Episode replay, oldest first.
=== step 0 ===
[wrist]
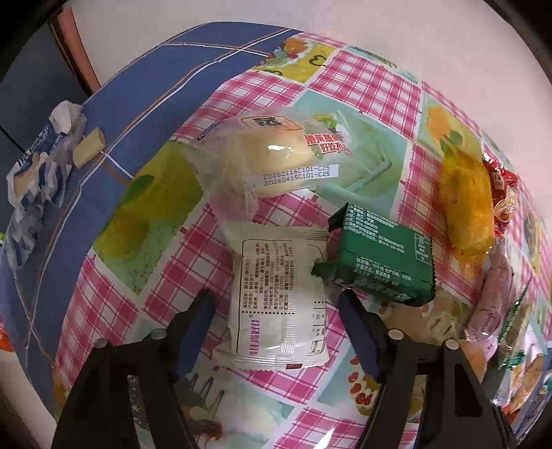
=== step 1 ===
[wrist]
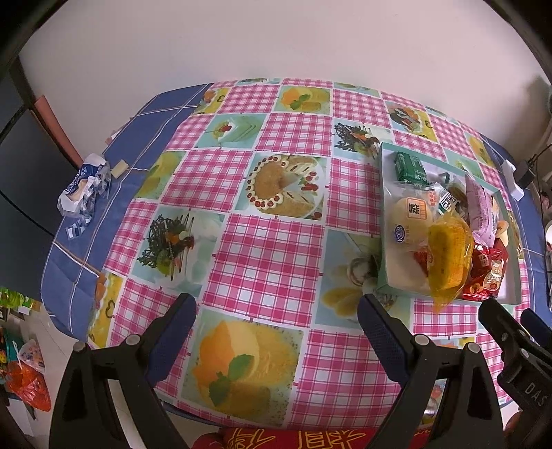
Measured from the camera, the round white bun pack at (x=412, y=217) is 202 mm away.
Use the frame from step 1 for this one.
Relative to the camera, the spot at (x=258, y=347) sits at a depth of 199 mm.
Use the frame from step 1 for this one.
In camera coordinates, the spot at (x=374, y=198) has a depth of 272 mm.
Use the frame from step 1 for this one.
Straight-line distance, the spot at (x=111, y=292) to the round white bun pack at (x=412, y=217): 403 mm.
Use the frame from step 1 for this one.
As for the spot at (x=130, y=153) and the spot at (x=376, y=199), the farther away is the spot at (x=130, y=153).
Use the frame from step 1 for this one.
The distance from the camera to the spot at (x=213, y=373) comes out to 187 mm.
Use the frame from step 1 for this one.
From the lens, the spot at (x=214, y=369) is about 189 mm away.
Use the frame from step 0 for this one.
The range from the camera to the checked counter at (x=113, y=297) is 114 mm.
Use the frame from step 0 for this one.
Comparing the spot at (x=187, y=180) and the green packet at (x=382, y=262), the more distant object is the spot at (x=187, y=180).
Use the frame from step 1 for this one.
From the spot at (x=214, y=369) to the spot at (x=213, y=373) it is 5 mm.
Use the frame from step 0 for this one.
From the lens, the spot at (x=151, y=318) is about 114 mm away.
